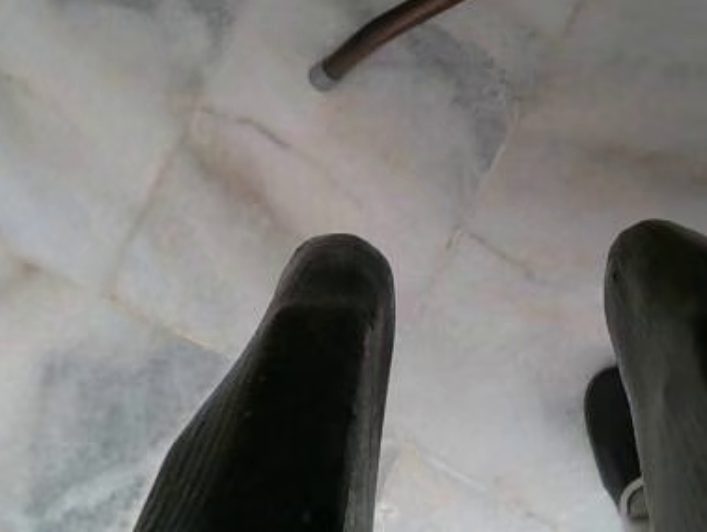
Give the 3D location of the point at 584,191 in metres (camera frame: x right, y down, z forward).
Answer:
(0.200, -0.064, 0.654)

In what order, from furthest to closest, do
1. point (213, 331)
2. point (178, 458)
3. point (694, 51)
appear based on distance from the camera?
point (213, 331), point (694, 51), point (178, 458)

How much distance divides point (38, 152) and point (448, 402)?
0.464 metres

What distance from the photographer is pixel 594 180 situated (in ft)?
2.141

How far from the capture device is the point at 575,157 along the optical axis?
0.657 metres

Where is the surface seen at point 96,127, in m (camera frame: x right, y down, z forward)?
(-0.244, -0.133, 0.781)

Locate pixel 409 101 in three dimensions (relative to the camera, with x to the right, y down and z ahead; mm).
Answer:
(51, -148, 699)

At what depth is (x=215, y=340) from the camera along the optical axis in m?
0.736

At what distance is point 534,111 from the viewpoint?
66.8 centimetres

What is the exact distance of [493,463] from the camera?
66.6cm

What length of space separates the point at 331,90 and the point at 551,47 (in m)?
0.203

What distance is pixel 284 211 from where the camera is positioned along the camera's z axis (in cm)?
72.4

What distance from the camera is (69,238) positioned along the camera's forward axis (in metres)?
0.780

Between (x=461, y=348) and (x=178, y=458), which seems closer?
(x=178, y=458)

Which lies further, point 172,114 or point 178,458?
point 172,114

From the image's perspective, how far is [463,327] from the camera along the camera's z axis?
2.222ft

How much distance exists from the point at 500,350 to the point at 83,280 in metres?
0.398

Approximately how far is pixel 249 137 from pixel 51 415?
12.57 inches

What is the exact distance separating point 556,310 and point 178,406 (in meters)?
0.354

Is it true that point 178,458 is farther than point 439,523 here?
No

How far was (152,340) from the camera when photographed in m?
0.752

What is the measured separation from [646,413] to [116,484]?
0.743 meters

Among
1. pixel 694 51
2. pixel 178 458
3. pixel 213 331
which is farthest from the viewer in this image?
pixel 213 331
